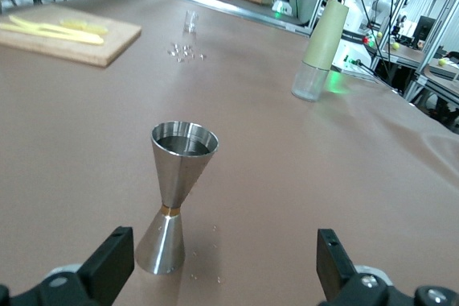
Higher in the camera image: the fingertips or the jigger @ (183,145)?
the jigger @ (183,145)
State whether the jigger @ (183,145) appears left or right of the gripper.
left
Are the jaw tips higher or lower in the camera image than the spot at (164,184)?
lower
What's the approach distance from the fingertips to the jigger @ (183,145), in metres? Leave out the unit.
0.069
